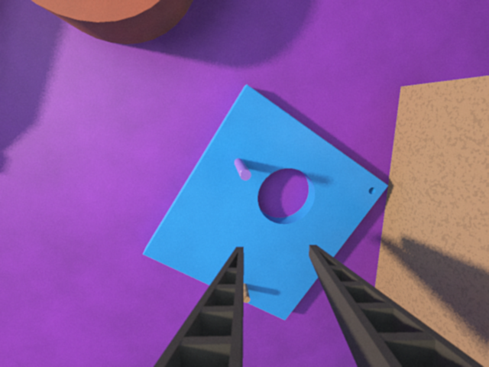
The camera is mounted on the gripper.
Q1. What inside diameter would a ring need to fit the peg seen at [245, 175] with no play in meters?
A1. 0.007

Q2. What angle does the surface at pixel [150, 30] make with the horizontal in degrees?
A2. 90

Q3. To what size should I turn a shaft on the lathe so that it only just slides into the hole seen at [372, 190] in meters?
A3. 0.006

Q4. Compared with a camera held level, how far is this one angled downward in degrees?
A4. 73

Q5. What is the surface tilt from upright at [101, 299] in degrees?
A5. 90

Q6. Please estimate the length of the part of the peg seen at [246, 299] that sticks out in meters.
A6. 0.018

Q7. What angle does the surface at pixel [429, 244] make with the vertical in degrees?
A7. 0

